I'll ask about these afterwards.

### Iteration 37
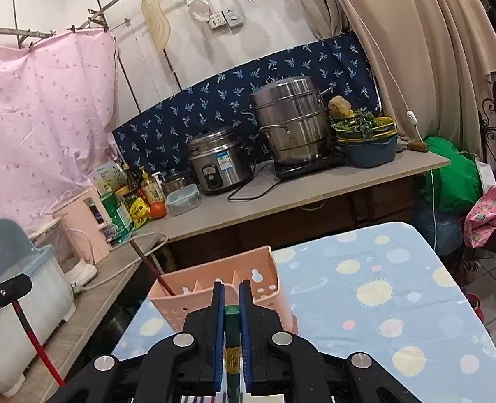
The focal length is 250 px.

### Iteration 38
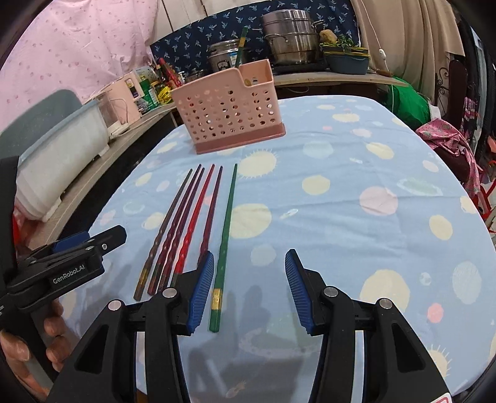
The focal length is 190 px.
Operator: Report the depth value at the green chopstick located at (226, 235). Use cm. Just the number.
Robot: 20.7
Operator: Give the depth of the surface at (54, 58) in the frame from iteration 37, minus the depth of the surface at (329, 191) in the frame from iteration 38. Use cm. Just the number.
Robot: 65.1
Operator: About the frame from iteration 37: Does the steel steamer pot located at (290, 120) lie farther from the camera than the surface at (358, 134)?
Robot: Yep
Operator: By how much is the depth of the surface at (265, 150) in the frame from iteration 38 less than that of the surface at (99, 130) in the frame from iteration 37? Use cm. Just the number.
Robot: 86.0
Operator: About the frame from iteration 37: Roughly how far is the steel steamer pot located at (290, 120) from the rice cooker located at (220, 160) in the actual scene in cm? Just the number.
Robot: 34.2
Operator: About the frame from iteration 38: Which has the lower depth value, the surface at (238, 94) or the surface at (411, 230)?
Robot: surface at (411, 230)
